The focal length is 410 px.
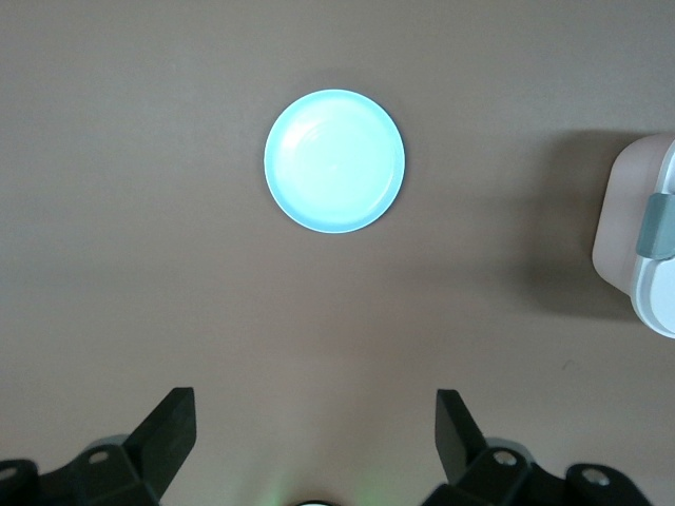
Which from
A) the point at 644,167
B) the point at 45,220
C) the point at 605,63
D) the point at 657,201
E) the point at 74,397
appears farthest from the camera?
the point at 74,397

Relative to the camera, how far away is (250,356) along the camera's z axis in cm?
63.2

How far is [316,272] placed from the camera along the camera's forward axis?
23.35 inches

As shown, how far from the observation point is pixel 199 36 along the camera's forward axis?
1.719 ft

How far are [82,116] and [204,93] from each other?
0.175 meters

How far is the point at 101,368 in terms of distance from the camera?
0.651m

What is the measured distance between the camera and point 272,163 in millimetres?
548

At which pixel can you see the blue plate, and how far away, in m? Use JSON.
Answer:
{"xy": [332, 161], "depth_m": 0.546}

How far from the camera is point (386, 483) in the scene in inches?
26.59

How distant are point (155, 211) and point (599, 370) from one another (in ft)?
2.279

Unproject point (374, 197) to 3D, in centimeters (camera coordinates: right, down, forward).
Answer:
(4.6, -8.1, 55.3)

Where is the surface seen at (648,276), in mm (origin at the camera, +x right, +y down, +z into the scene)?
(316, 20, 416)

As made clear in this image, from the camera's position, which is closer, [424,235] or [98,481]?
[98,481]

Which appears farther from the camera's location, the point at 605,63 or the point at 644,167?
the point at 605,63

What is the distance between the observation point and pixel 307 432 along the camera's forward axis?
659mm

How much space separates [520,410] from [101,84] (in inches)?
30.20

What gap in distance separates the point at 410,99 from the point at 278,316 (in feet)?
1.170

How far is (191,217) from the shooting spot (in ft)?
1.914
